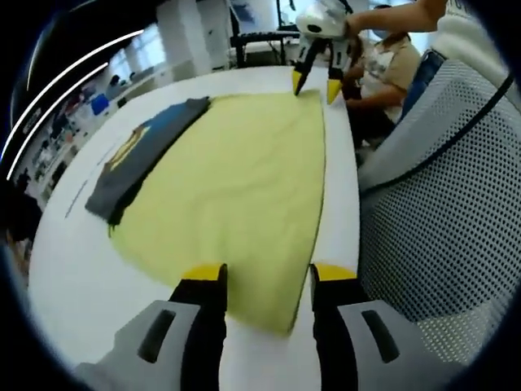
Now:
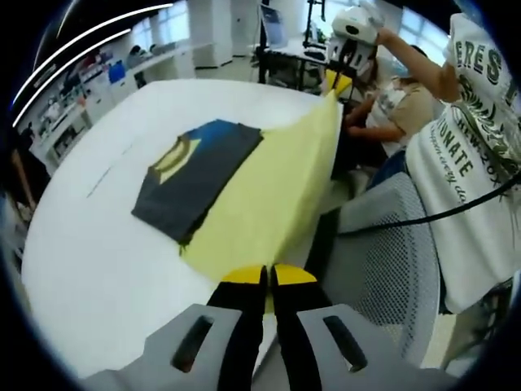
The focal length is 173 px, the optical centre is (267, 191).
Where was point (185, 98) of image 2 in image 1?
[161, 97]
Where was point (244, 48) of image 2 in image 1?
[221, 57]
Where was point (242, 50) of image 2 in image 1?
[220, 60]
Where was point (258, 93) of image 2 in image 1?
[239, 73]
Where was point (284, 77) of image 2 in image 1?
hidden
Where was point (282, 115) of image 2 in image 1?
[270, 82]
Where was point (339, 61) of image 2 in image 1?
moved
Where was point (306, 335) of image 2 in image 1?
on the gripper
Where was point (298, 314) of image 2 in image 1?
on the gripper
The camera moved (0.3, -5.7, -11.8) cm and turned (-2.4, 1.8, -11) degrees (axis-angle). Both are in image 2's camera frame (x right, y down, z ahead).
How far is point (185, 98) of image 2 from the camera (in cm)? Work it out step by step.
Same point in image 1: (161, 97)
Lens distortion: too large to triangulate
Estimated depth ≈ 56.9 cm
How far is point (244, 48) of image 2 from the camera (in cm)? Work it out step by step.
Same point in image 1: (221, 57)
Lens distortion: too large to triangulate
Estimated depth ≈ 342.1 cm
